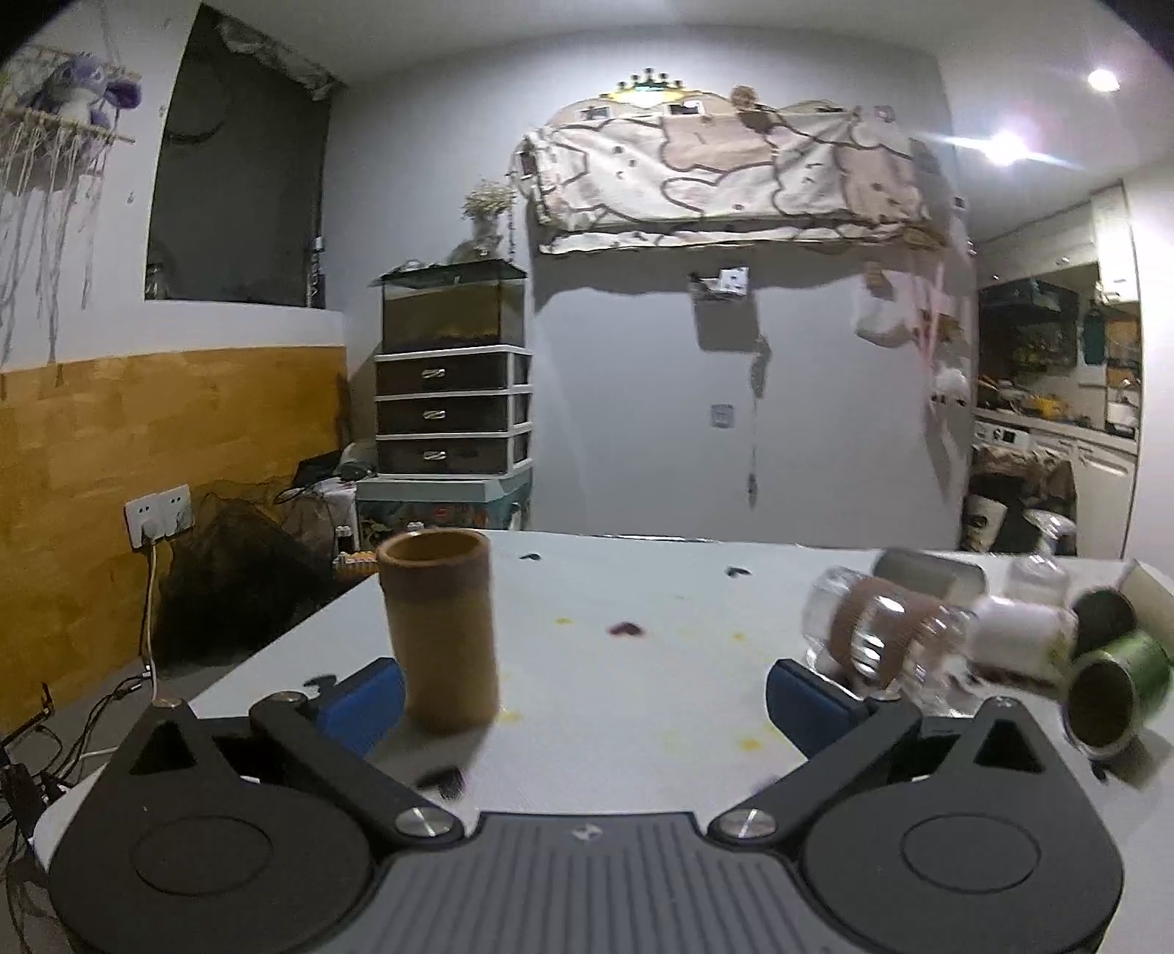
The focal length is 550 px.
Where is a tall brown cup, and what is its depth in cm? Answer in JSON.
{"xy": [441, 632], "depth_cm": 31.3}
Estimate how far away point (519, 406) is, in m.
1.20
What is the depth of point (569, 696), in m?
0.38
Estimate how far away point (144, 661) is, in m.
0.71
